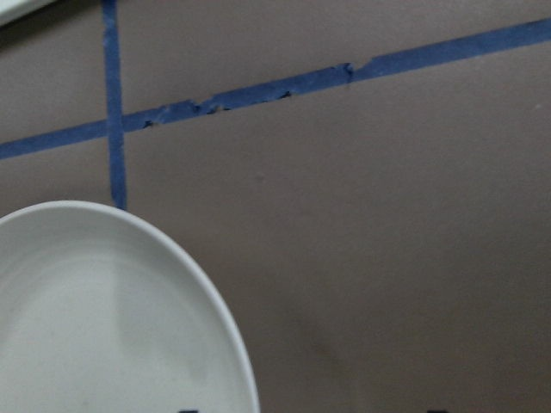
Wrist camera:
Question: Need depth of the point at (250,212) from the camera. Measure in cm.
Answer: 19.0 cm

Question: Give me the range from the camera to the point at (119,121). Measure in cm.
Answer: 21.6 cm

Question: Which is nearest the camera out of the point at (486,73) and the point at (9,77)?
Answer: The point at (486,73)

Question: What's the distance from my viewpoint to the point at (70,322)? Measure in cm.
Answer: 20.9 cm

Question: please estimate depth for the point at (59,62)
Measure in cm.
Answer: 23.2 cm

